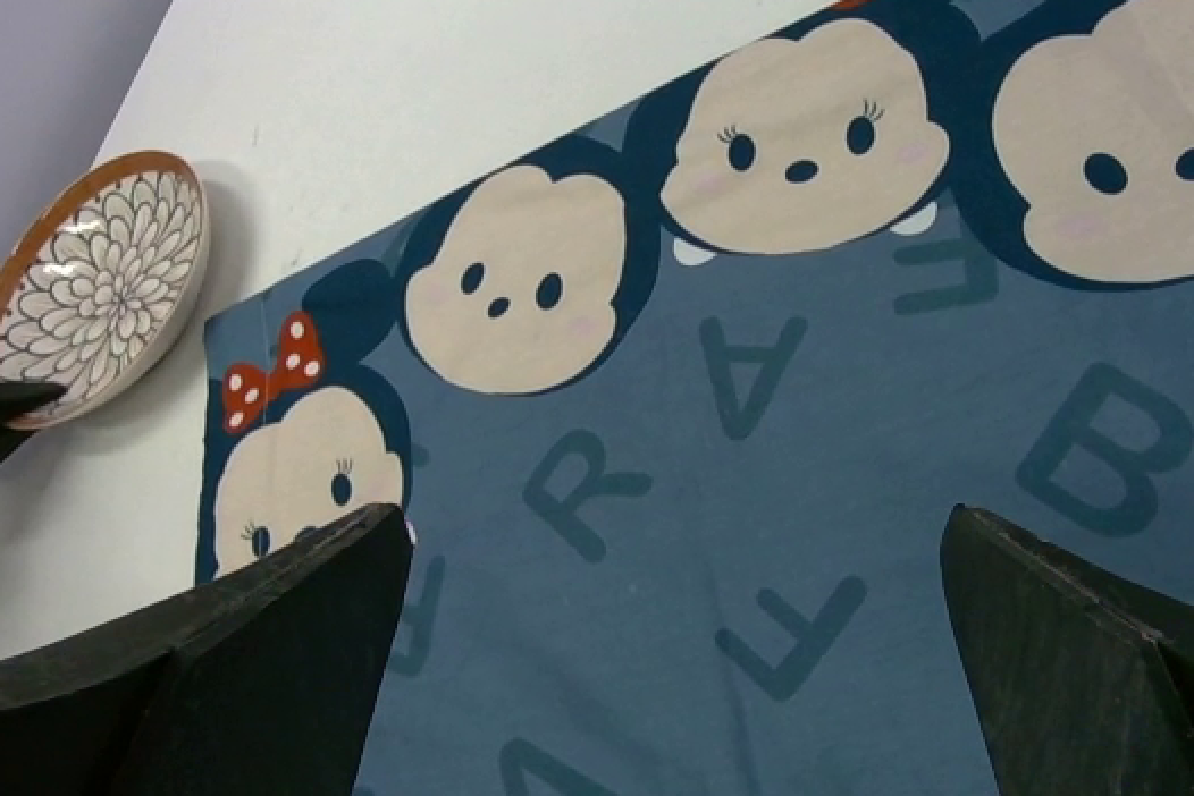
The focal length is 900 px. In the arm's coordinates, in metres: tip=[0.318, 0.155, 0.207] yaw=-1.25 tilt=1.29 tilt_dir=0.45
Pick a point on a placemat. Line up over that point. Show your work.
Placemat: pixel (813, 422)
Where the gripper would land: (908, 663)
Offset right in the picture ~ -0.029 m
Offset up in the picture ~ 0.097 m
Picture right, in the arm's axes = (cos(yaw), sin(yaw)) = (cos(-1.25), sin(-1.25)) = (0.315, -0.949)
Picture up, in the arm's axes = (-sin(yaw), cos(yaw)) = (0.949, 0.315)
Move = offset right * picture right + offset up * picture up = -0.029 * (0.315, -0.949) + 0.097 * (0.949, 0.315) = (0.083, 0.058) m
New position = tip + move = (0.318, 0.155) + (0.083, 0.058) = (0.401, 0.213) m
Distance to move = sqrt(0.083**2 + 0.058**2) = 0.101 m
Lined up before the move (within 0.02 m)? 0.101 >= 0.02, so no
